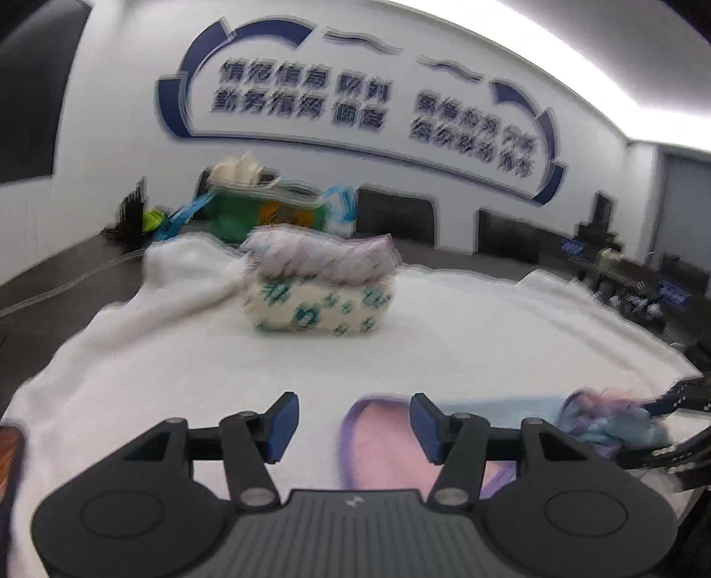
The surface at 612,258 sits 1.1m from the camera.
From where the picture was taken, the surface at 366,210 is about 1.7m away.
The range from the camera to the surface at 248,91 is 2.0m.
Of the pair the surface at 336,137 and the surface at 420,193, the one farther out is the surface at 420,193.
